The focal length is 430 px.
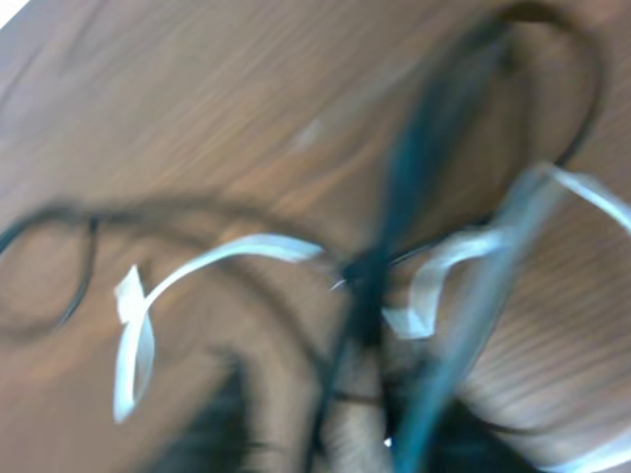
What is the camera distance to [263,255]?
0.874 feet

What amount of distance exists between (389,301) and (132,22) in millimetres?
308

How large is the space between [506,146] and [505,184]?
2.1 centimetres

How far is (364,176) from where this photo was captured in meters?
0.249

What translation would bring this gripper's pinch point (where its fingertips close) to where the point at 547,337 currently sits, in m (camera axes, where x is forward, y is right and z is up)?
(0.106, 0.110, -0.013)

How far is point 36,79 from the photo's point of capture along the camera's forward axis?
38.5 cm

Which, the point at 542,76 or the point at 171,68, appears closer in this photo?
the point at 542,76

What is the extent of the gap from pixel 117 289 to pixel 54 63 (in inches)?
8.88

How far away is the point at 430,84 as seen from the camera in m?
0.243

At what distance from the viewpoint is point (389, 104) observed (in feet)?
0.823

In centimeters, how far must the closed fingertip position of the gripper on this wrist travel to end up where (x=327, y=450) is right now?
16.0

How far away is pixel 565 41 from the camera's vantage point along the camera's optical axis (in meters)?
0.219

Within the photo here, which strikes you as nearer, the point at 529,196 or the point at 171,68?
the point at 529,196

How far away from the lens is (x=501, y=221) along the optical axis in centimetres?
21.6

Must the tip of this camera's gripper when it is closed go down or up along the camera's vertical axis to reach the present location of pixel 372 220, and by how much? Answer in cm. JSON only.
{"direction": "up", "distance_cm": 4.4}

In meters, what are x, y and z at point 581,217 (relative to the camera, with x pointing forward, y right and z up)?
(0.203, 0.128, 0.009)

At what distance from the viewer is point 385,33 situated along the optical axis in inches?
10.21

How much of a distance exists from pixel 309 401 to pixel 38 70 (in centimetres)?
37.8

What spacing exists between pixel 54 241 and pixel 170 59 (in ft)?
0.560

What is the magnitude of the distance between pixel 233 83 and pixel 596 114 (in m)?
0.221

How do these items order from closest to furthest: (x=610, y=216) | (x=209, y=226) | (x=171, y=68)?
(x=610, y=216)
(x=209, y=226)
(x=171, y=68)

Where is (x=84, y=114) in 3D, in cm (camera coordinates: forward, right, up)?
(35.2, -19.1, 10.1)

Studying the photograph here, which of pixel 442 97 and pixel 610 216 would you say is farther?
pixel 442 97

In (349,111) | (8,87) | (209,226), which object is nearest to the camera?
(349,111)

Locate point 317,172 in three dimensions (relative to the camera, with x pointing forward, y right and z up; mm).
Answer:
(261, 1, 39)

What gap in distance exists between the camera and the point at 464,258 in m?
0.220

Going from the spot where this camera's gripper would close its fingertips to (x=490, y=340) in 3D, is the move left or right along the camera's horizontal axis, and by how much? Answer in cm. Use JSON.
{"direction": "right", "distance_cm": 8.6}
